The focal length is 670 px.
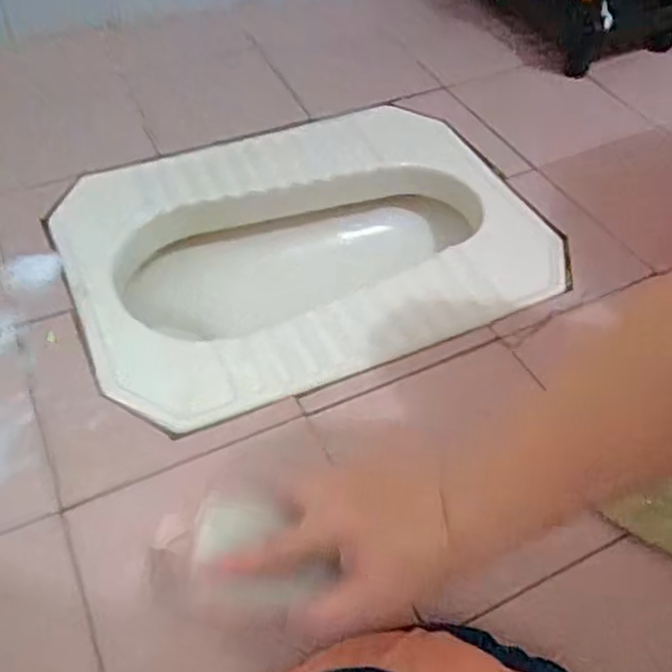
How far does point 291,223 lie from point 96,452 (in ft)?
1.209

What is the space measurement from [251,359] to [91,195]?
0.870 feet

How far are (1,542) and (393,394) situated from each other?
0.323m

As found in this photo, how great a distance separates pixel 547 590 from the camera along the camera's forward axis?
1.573ft

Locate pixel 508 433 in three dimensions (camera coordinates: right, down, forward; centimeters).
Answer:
(14.3, 8.1, 55.4)

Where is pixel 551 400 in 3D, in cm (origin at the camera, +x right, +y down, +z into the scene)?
(18.7, 5.6, 57.8)

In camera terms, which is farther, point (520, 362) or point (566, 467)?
point (520, 362)

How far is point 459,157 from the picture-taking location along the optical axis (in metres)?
0.798

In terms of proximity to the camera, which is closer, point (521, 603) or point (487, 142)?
point (521, 603)

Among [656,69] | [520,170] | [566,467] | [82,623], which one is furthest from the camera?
[656,69]

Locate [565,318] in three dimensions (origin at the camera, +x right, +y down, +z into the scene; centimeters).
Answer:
(21.9, -1.7, 63.5)

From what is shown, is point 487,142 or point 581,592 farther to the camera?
point 487,142

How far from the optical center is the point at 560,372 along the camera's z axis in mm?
598

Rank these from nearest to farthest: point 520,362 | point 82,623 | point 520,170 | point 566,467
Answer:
point 82,623 → point 566,467 → point 520,362 → point 520,170

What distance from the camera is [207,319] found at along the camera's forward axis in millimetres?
784

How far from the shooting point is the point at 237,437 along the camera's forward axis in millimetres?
544

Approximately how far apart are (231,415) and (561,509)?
273mm

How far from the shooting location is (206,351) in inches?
23.85

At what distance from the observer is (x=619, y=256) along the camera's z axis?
70.4 centimetres

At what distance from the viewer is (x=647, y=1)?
0.978 meters

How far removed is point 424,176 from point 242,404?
38.9 cm

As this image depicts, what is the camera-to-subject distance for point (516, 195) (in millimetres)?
757

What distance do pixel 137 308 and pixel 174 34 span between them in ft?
1.497
